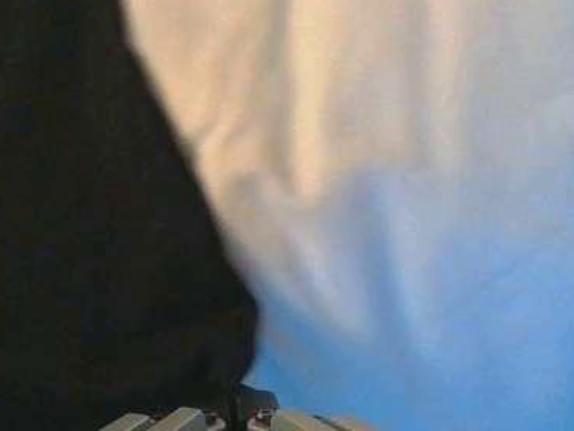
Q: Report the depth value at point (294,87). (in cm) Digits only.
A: 25.7
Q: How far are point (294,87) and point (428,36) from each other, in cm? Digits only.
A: 5.4
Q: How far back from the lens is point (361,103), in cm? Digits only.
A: 24.9
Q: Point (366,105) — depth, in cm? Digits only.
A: 24.9
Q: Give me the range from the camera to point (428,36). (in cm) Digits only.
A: 24.7
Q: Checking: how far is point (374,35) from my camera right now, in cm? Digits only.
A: 25.2
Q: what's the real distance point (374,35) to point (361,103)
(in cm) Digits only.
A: 2.7
